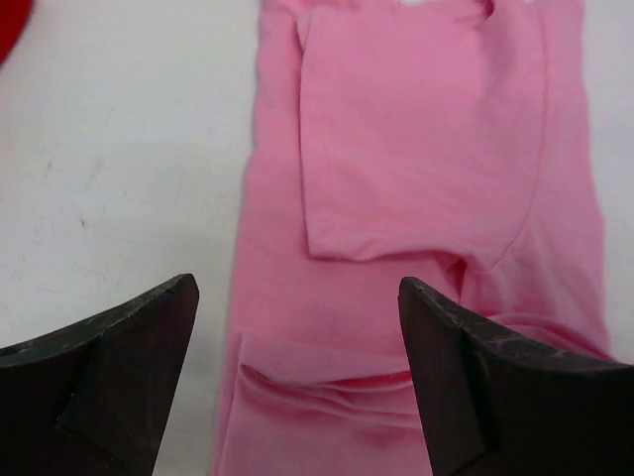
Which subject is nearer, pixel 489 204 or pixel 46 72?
pixel 489 204

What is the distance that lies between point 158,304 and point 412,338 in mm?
81

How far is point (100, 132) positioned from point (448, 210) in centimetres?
23.4

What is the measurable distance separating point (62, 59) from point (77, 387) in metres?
0.287

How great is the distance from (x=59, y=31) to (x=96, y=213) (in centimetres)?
15.3

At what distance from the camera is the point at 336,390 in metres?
0.200

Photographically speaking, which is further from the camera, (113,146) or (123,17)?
(123,17)

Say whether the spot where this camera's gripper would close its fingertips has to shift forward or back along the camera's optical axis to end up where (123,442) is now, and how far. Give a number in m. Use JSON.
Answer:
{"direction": "back", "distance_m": 0.055}

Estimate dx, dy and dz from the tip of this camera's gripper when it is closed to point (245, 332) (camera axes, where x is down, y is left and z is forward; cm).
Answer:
(3.4, 3.1, 6.9)

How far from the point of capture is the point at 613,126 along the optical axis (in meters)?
0.277

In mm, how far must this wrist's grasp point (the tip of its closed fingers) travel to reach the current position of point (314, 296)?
79

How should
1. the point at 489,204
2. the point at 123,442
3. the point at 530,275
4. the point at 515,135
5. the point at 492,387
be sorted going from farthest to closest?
the point at 515,135
the point at 489,204
the point at 530,275
the point at 123,442
the point at 492,387

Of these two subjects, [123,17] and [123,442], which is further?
[123,17]

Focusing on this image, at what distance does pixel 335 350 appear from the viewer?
0.214 m

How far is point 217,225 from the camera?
9.52 inches

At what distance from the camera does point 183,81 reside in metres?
0.274

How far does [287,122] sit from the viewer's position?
0.263 metres

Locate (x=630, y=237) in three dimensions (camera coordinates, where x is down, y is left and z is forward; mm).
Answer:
(-3, -210, 252)

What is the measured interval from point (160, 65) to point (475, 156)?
0.229 meters

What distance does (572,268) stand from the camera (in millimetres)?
224

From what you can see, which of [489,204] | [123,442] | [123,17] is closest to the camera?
[123,442]

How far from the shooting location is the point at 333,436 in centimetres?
20.4

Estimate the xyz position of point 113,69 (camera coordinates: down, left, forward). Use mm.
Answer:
(-123, 140, 275)

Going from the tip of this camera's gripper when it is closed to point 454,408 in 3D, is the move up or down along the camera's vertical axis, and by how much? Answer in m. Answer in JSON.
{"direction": "down", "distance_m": 0.023}

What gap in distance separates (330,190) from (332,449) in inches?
5.76

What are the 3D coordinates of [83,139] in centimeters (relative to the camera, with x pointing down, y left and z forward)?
(-6.8, 15.1, 25.7)

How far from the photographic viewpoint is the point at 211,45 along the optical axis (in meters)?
0.285
